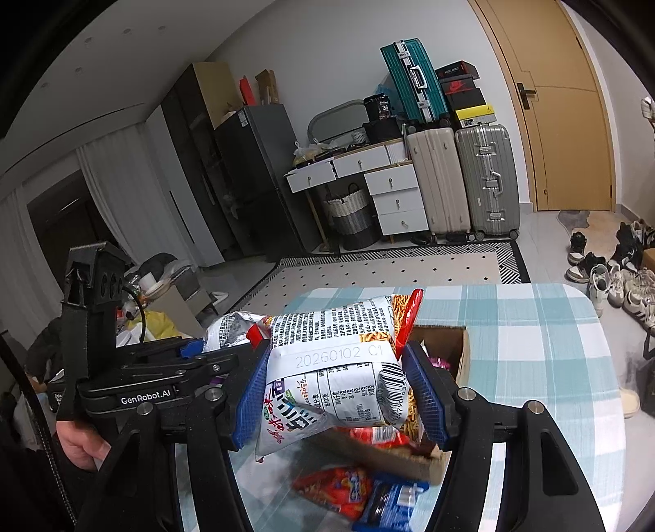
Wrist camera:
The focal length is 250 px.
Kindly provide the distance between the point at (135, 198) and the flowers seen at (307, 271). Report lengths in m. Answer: The camera can't see the flowers from here.
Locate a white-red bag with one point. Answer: (340, 360)
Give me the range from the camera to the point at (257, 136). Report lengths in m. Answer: about 1.64 m
